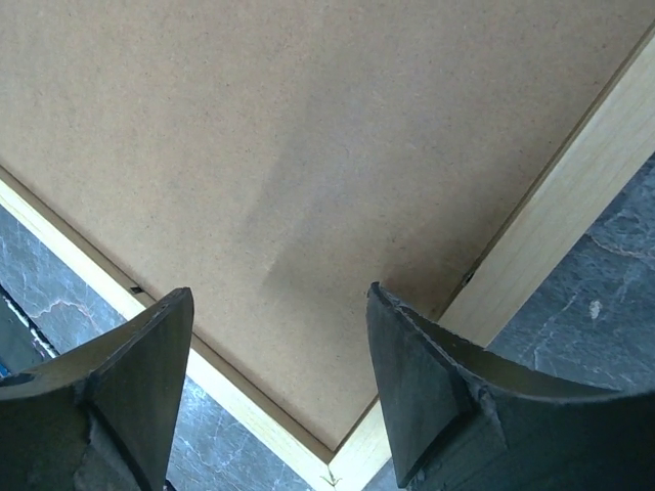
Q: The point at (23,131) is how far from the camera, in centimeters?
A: ~21.8 cm
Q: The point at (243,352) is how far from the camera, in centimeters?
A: ~18.9 cm
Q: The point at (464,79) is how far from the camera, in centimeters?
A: ~12.8 cm
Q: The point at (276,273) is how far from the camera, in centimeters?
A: ~17.1 cm
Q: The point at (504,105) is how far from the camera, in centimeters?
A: ~12.6 cm
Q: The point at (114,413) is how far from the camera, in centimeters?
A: ~7.6 cm
